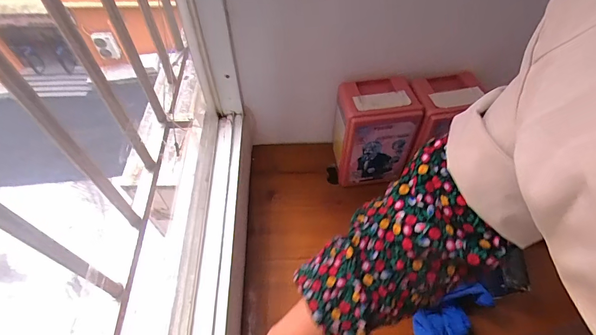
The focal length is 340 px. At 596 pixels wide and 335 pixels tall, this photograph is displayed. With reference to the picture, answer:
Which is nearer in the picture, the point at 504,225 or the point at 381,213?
the point at 504,225

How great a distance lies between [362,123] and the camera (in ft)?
1.98

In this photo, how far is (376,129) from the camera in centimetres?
62.1

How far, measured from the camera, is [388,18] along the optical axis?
0.57 m

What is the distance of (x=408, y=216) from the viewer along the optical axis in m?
0.30

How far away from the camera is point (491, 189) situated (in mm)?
251

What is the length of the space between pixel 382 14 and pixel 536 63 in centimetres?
40.2

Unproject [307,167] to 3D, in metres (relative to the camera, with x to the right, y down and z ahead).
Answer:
(0.022, 0.001, 0.800)

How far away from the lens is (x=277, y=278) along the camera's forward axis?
2.170 feet

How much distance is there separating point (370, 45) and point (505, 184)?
476 mm

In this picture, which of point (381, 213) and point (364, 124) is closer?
point (381, 213)

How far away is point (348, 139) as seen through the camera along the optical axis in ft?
2.10

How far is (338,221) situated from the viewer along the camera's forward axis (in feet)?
2.41

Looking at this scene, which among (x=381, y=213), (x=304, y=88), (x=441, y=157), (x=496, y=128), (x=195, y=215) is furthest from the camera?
(x=304, y=88)

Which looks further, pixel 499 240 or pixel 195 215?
pixel 195 215

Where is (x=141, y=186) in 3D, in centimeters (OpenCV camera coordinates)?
(-32.2, 3.8, 70.8)

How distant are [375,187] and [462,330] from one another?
317 mm

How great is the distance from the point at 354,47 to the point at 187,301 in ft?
1.69

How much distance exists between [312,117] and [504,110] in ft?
2.18

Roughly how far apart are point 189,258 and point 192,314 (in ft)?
0.30

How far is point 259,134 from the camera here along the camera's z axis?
0.93 metres

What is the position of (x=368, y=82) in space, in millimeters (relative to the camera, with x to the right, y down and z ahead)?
(135, -163, 664)

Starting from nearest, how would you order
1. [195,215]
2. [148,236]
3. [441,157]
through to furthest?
[441,157], [195,215], [148,236]
